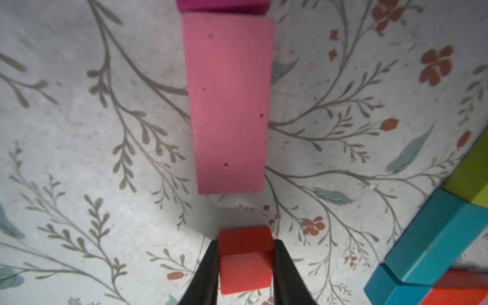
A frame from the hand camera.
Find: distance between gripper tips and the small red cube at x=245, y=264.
0.8 centimetres

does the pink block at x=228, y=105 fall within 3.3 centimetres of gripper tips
no

